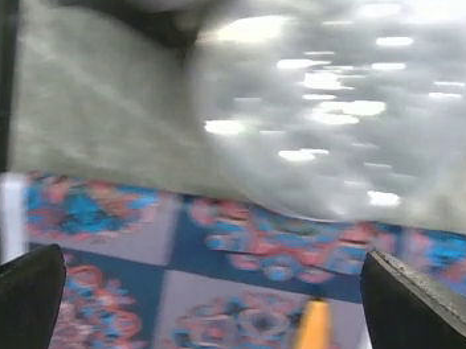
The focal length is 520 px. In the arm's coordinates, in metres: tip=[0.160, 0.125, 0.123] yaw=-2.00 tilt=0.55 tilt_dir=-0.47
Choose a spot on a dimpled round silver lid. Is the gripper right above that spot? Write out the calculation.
Dimpled round silver lid: pixel (339, 78)
Going straight down, the gripper lands at: (213, 158)
Offset right in the image ≈ 0.037 m
Offset up in the image ≈ 0.049 m
Image right, in the arm's axes = (cos(yaw), sin(yaw)) = (cos(-2.00), sin(-2.00)) = (-0.416, -0.909)
Image up, in the arm's axes = (-sin(yaw), cos(yaw)) = (0.909, -0.416)
Move = offset right · image right + offset up · image up = 0.037 · (-0.416, -0.909) + 0.049 · (0.909, -0.416) = (0.029, -0.054) m
New position = tip + move = (0.160, 0.125) + (0.029, -0.054) = (0.189, 0.071) m
Distance to move = √(0.029² + (-0.054)²) = 0.061 m
Lined up (within 0.02 m)? 0.061 ≥ 0.02, so no
